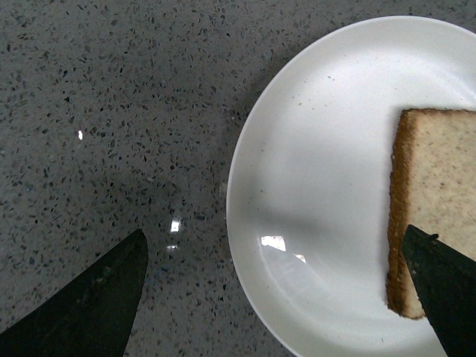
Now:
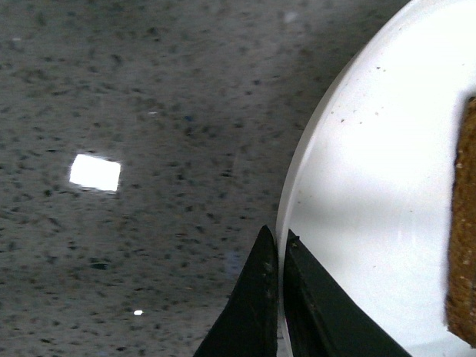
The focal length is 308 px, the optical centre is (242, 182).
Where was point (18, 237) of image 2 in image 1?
[153, 194]
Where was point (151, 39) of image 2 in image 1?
[233, 76]
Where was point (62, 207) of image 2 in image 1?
[180, 176]
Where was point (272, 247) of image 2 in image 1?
on the gripper
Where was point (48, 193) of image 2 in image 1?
[172, 167]
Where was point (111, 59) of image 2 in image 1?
[210, 88]
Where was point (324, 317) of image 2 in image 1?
on the gripper
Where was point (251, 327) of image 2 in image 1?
on the gripper
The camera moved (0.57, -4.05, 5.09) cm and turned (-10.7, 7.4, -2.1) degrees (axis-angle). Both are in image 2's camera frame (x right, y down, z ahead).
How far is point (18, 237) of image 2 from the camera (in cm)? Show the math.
In image 1: (153, 194)
Lens distortion: small
Without the rotation = (153, 194) rotated by (10.7, -7.4, 2.1) degrees = (107, 131)
Shift in y = 131 - 237 = -106 px
Pixels from centre = 131 - 182 = -51 px
Depth = (focal length × move down - pixels from centre × move ahead) / shift = (308 × (-4.05) - (-51) × 5.09) / (-106) = (-1247.4 - (-259.59)) / (-106) = -987.81 / (-106) = 9.3 cm
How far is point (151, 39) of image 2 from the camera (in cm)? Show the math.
In image 1: (233, 76)
Lens distortion: small
Without the rotation = (233, 76) rotated by (10.7, -7.4, 2.1) degrees = (196, 3)
Shift in x = 196 - 151 = 45 px
Pixels from centre = 196 - 242 = -46 px
Depth = (focal length × move right - pixels from centre × move ahead) / shift = (308 × 0.57 - (-46) × 5.09) / 45 = (175.56 - (-234.14)) / 45 = 409.7 / 45 = 9.1 cm
